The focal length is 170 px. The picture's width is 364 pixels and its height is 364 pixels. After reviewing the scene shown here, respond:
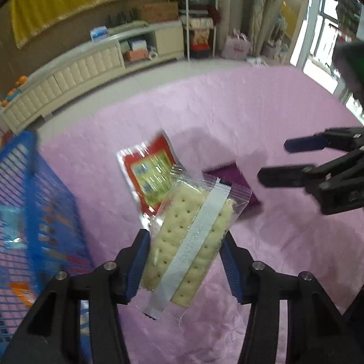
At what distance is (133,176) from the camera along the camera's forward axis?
224 millimetres

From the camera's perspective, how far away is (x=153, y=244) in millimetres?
108

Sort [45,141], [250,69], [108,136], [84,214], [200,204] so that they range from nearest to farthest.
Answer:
[200,204] < [84,214] < [108,136] < [250,69] < [45,141]

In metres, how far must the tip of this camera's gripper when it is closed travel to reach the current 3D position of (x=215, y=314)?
0.116

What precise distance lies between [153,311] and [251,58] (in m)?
1.999

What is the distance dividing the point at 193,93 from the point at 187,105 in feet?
0.148

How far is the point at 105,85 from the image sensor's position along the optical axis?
1.146m

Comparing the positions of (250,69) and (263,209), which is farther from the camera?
(250,69)

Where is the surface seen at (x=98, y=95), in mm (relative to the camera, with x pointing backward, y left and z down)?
(-1087, 635, -675)

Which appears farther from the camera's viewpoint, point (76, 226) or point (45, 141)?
point (45, 141)

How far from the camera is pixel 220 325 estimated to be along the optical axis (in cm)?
14.0

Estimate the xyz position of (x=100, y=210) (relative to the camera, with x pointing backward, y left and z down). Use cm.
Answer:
(-21.2, 11.0, 3.9)

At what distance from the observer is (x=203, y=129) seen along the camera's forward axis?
10.84 inches

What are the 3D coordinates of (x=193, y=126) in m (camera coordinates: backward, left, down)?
(-0.280, -0.019, -0.094)

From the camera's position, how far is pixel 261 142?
260mm

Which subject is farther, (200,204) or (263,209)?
(263,209)

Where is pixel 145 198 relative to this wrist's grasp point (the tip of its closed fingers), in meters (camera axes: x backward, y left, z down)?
(-0.081, 0.045, -0.019)

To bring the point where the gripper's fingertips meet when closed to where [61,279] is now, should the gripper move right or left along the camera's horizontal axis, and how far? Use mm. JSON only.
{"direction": "left", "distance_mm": 57}

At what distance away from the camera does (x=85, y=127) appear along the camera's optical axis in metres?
0.297

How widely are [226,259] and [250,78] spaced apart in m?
0.457

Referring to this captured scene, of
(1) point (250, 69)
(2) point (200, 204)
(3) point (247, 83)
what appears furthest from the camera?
(1) point (250, 69)

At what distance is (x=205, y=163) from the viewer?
0.242 meters

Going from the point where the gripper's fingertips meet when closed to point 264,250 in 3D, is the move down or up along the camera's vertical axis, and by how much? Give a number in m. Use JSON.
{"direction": "down", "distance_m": 0.043}

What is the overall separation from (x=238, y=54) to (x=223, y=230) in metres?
1.789

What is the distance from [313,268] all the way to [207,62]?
1.655 meters

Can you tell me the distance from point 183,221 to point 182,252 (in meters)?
0.020

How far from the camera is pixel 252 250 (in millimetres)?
181
